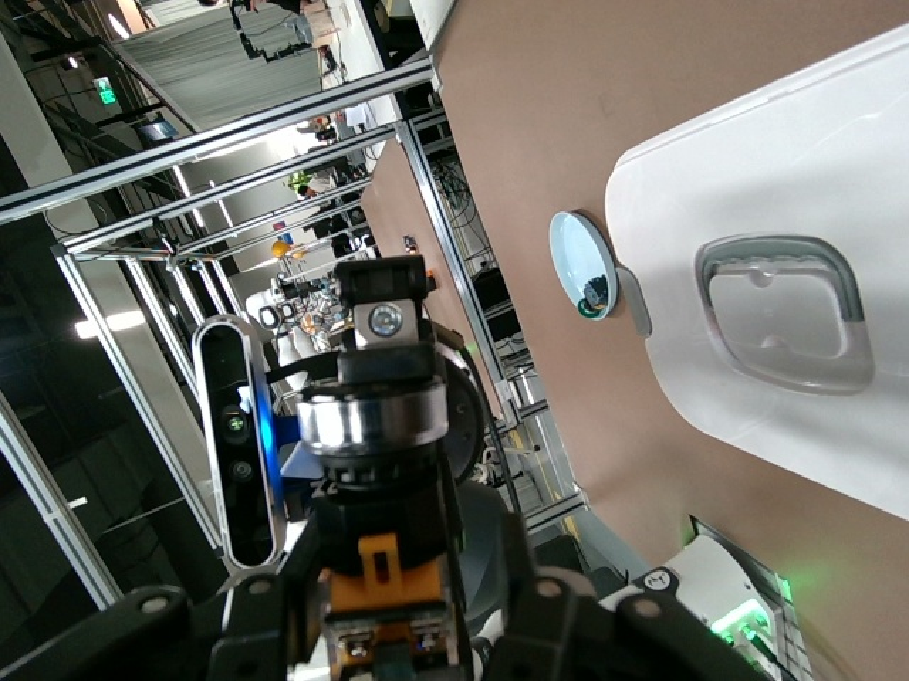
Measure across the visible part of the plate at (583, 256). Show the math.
True span ≈ 18.6 cm
Edge pixels: (566, 211), (602, 319)
Span in pixels = sqrt((602 - 566)^2 + (319 - 211)^2) = 114 px
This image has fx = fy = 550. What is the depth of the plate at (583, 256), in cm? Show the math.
Distance from the camera = focal length * true span / span in pixels = 550 * 18.6 / 114 = 89.7 cm
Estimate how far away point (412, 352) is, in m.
0.145
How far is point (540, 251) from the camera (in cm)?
109.0
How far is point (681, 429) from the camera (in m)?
0.823
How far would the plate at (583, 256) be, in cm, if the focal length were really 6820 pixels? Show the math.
Distance from the camera = focal length * true span / span in pixels = 6820 * 18.6 / 114 = 1112.7 cm
